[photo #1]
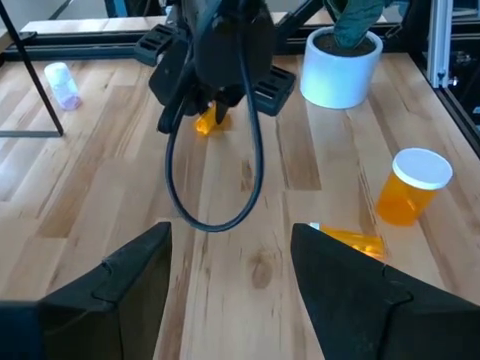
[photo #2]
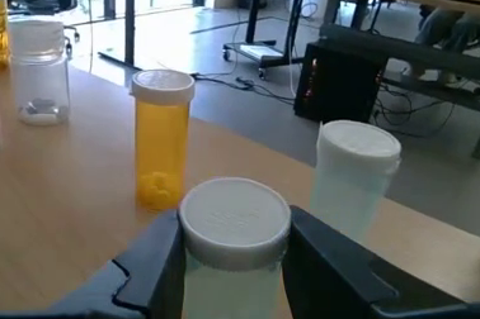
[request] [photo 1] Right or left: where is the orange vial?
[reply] right
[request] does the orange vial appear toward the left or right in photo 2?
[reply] left
